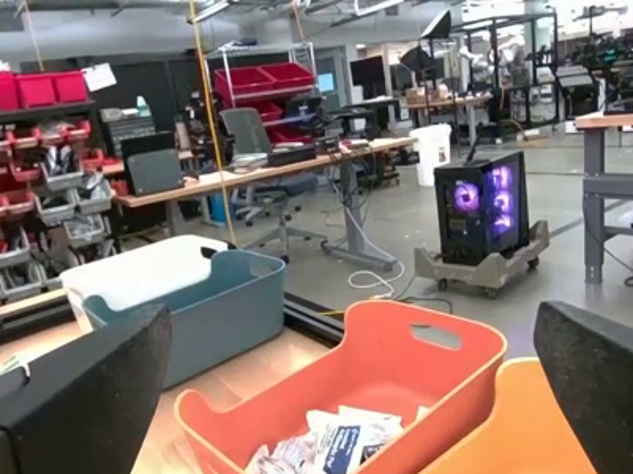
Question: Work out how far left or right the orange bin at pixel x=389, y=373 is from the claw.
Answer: 64 millimeters to the right

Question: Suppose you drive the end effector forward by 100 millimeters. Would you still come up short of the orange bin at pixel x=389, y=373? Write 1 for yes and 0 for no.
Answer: 1

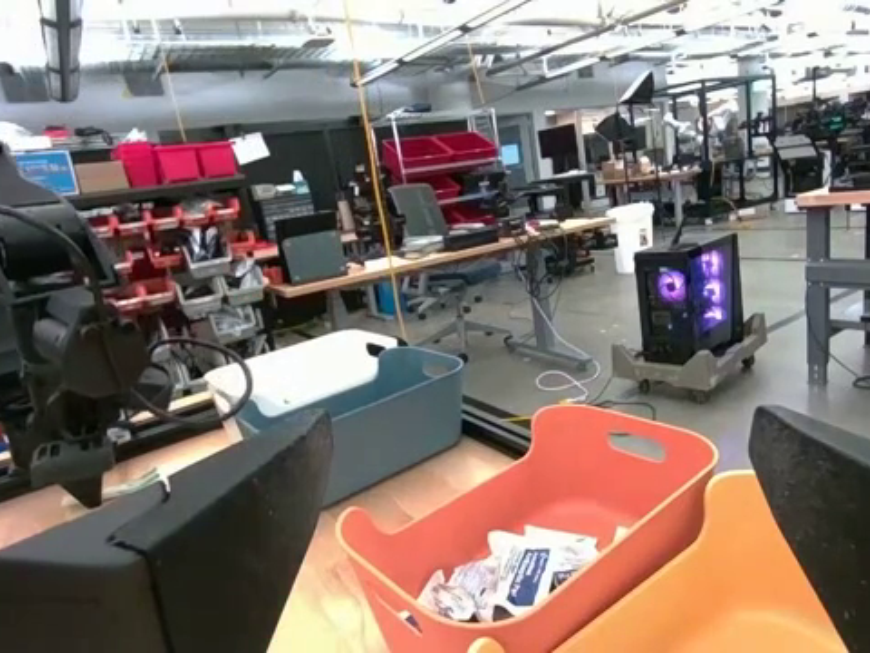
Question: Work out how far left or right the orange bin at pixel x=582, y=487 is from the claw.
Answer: 64 millimeters to the right

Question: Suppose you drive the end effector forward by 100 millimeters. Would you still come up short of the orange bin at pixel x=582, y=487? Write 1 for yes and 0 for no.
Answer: 1

